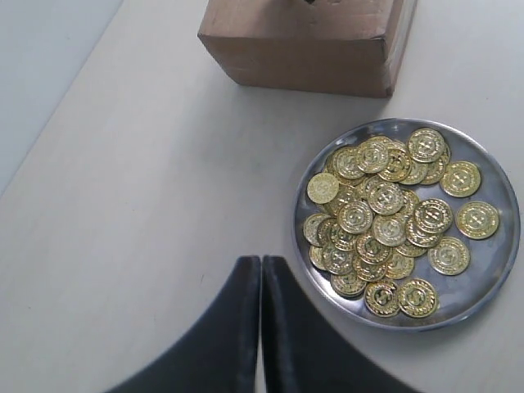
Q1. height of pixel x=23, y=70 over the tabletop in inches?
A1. Around 3 inches.

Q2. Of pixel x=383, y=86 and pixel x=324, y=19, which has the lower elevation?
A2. Pixel x=383, y=86.

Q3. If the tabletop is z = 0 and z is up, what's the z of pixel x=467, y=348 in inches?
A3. Around 0 inches.

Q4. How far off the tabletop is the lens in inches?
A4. Around 16 inches.

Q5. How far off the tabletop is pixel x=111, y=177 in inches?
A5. Around 0 inches.

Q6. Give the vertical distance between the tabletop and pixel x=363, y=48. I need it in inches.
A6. Around 4 inches.

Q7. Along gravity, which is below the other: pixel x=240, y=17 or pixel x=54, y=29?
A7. Pixel x=54, y=29.

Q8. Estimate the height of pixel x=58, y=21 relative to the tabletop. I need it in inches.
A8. Around 3 inches.

